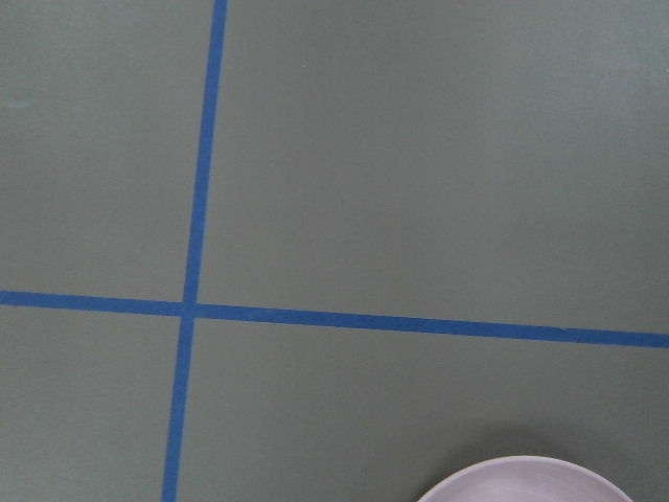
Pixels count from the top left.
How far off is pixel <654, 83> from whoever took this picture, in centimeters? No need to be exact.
37 centimeters.

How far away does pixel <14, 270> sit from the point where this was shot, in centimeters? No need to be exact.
35 centimeters.

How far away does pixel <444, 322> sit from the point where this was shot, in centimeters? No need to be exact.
35 centimeters.

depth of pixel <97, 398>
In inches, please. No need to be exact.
14 inches.

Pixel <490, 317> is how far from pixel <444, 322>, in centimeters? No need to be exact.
3 centimeters.

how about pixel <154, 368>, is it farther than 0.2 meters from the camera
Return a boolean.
True

